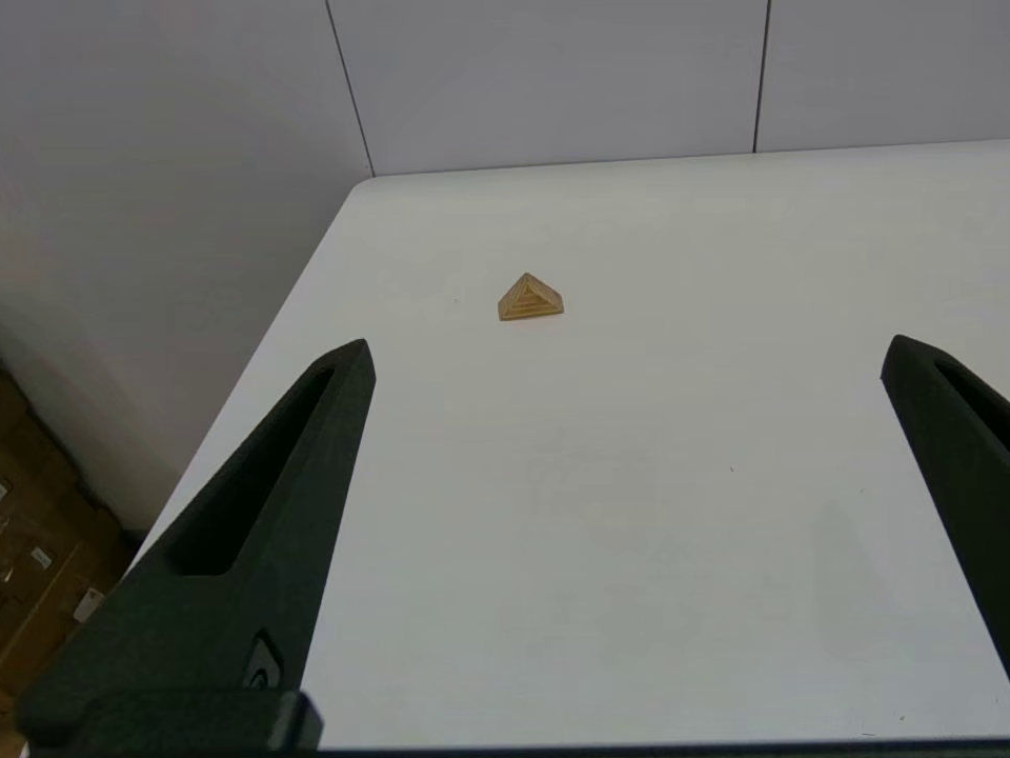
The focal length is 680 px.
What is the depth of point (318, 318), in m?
0.518
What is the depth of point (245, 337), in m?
0.858
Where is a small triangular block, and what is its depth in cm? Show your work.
Pixel: (531, 298)
Edge pixels: (500, 299), (556, 291)
Span in pixels = sqrt((556 - 500)^2 + (299 - 291)^2) = 57 px
Real span ≈ 4.3 cm
Depth = focal length * real span / span in pixels = 680 * 4.3 / 57 = 51.3 cm
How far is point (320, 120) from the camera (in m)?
0.679
